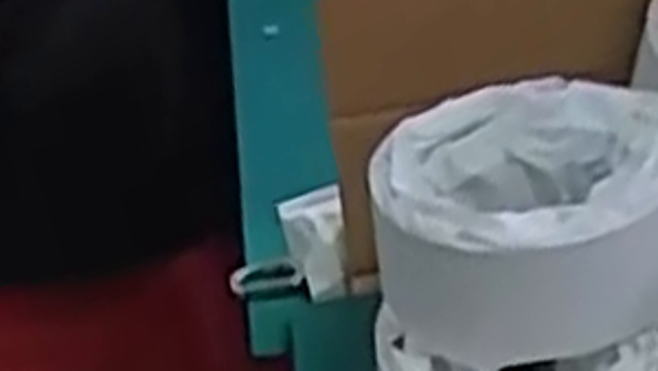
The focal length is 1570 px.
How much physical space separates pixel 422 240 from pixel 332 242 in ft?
0.455

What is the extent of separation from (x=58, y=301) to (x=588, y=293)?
63.4 cm

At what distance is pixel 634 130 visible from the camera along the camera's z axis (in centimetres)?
49.0

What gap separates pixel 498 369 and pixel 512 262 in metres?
0.040

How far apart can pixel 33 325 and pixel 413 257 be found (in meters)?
0.615

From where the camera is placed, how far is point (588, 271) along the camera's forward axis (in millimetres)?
449

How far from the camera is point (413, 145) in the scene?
1.601 ft

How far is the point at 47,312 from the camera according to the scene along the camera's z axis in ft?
3.379

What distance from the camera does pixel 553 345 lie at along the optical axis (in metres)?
0.460

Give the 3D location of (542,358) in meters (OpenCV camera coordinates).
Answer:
(0.063, 0.051, 0.465)

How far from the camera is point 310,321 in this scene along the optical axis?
581mm

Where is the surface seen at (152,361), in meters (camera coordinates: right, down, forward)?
(-0.115, 0.114, 1.029)

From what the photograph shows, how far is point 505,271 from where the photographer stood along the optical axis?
44.7 cm

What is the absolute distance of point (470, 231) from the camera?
1.446ft

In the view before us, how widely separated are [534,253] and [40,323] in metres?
0.641

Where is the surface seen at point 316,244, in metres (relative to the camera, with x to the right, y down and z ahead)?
(-0.004, 0.022, 0.584)

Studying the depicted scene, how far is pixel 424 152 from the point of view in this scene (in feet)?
1.609

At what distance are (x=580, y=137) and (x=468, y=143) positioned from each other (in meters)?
0.036
